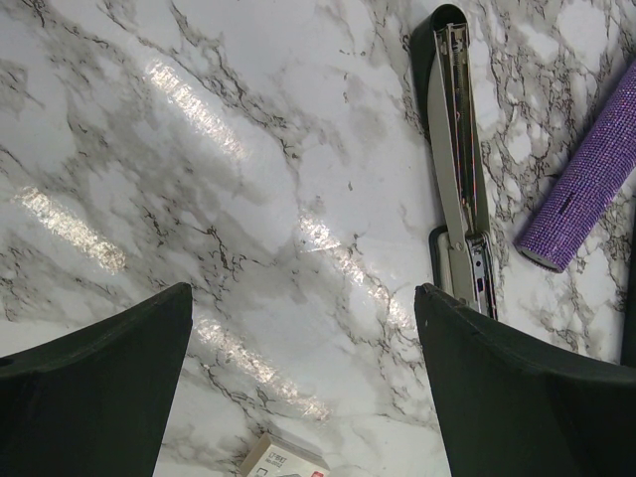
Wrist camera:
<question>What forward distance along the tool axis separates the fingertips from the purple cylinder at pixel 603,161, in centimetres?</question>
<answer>14.3 cm</answer>
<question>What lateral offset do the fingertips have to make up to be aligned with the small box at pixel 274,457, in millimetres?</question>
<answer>left 24 mm</answer>
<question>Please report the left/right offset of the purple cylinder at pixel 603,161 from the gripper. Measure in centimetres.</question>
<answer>right 21.2 cm</answer>
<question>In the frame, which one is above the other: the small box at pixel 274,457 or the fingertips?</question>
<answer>the fingertips</answer>
